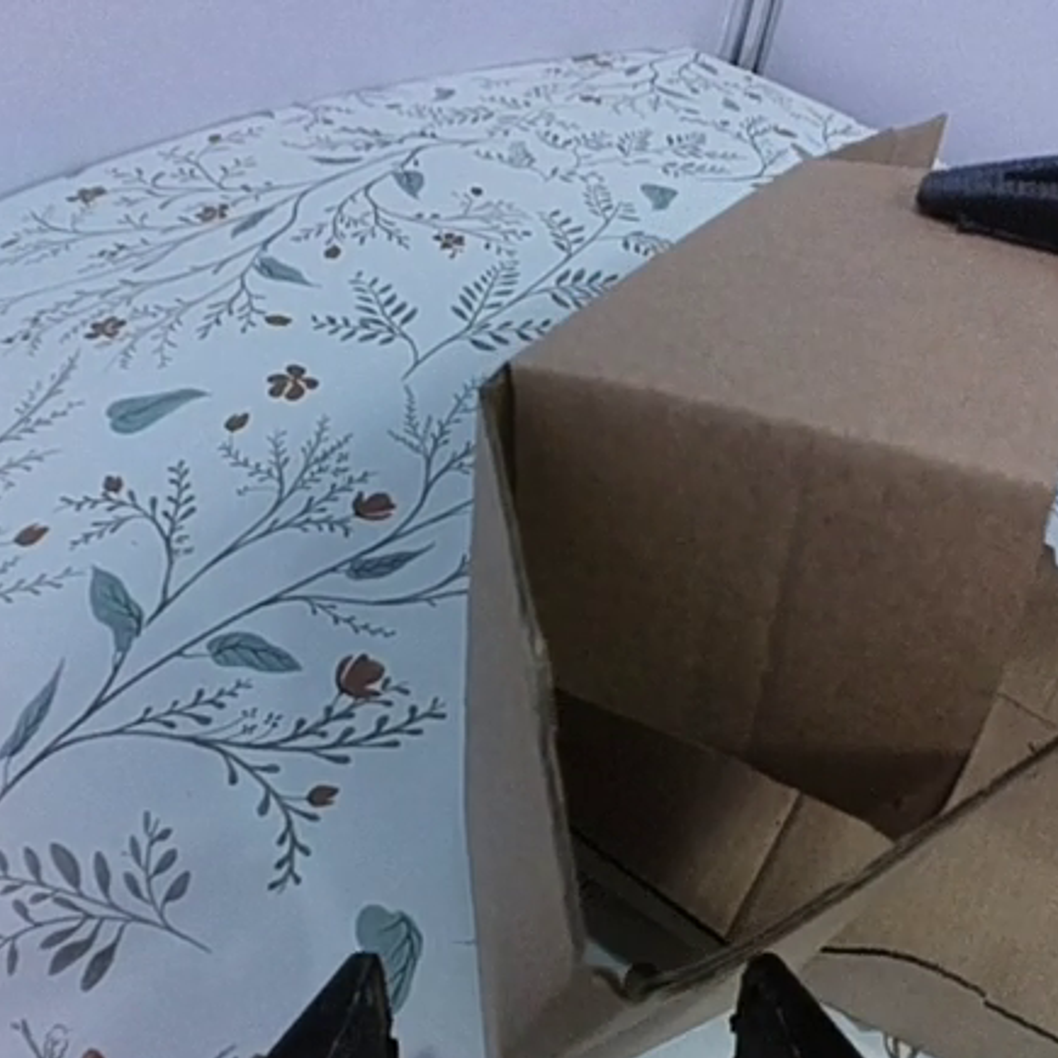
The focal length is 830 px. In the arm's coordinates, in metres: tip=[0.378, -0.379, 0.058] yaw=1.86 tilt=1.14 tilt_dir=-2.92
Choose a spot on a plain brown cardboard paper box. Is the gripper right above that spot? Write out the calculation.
Plain brown cardboard paper box: pixel (767, 499)
Spot straight below the gripper: (520, 1054)
Error right in the image: about 0.013 m
Error up in the image: about 0.037 m
Image right, in the arm's axes = (cos(yaw), sin(yaw)) = (cos(1.86), sin(1.86)) = (-0.285, 0.958)
Image up, in the arm's axes = (-sin(yaw), cos(yaw)) = (-0.958, -0.285)
Move = error right * image right + error up * image up = 0.013 * (-0.285, 0.958) + 0.037 * (-0.958, -0.285) = (-0.039, 0.002) m
Goal = tip + move = (0.378, -0.379) + (-0.039, 0.002) = (0.339, -0.377) m
Distance to move = sqrt((-0.039)^2 + 0.002^2) = 0.039 m
Lined up (within 0.02 m)? 0.039 >= 0.02, so no
